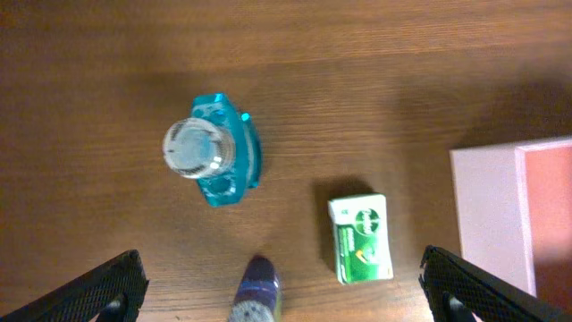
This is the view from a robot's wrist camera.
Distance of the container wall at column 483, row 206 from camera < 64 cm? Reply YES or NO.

YES

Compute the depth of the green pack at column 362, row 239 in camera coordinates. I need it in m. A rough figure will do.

~0.29 m

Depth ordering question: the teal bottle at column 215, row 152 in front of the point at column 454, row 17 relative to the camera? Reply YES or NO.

YES

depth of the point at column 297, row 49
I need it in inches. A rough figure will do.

~13 in

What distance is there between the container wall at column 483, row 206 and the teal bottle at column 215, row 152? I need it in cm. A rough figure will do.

~26 cm

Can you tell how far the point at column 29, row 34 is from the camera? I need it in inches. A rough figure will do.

~13 in

